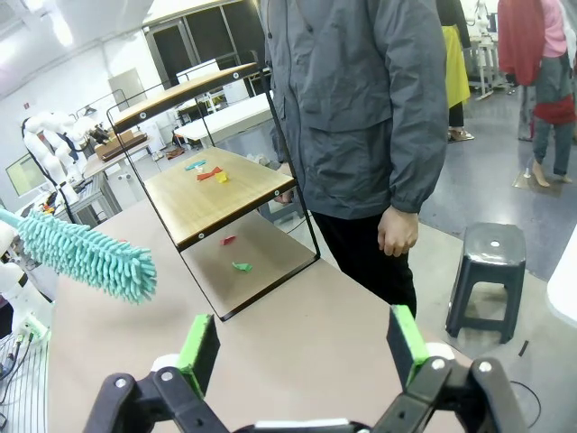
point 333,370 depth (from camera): 0.4 meters
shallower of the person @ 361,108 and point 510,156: the person @ 361,108
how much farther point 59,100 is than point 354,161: 3.7 meters
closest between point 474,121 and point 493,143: point 493,143
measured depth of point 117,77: 5.0 meters
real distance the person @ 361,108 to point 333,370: 0.4 meters
